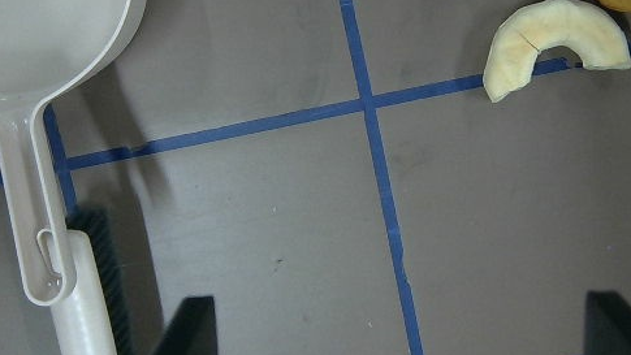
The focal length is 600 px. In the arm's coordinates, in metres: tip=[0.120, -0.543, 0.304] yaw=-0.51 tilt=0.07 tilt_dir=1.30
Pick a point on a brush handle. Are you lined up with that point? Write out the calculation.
Brush handle: at (81, 316)
Spot straight below the gripper: (379, 150)
Error right in the picture ~ -0.211 m
Error up in the picture ~ -0.106 m
Picture right, in the arm's axes = (cos(yaw), sin(yaw)) = (cos(-0.51), sin(-0.51)) = (0.873, -0.488)
Picture up, in the arm's axes = (-sin(yaw), cos(yaw)) = (0.488, 0.873)
Move = error right * picture right + error up * picture up = -0.211 * (0.873, -0.488) + (-0.106) * (0.488, 0.873) = (-0.236, 0.010) m
Target = tip + move = (0.120, -0.543) + (-0.236, 0.010) = (-0.116, -0.533) m
Length of the move = sqrt((-0.236)**2 + 0.010**2) = 0.236 m
Lined up (within 0.02 m)? 0.236 >= 0.02, so no
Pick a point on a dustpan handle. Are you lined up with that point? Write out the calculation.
Dustpan handle: at (31, 186)
Spot straight below the gripper: (379, 150)
Error right in the picture ~ -0.230 m
Error up in the picture ~ -0.008 m
Picture right, in the arm's axes = (cos(yaw), sin(yaw)) = (cos(-0.51), sin(-0.51)) = (0.873, -0.488)
Picture up, in the arm's axes = (-sin(yaw), cos(yaw)) = (0.488, 0.873)
Move = error right * picture right + error up * picture up = -0.230 * (0.873, -0.488) + (-0.008) * (0.488, 0.873) = (-0.205, 0.105) m
Target = tip + move = (0.120, -0.543) + (-0.205, 0.105) = (-0.085, -0.438) m
Length of the move = sqrt((-0.205)**2 + 0.105**2) = 0.230 m
Lined up (within 0.02 m)? 0.230 >= 0.02, so no
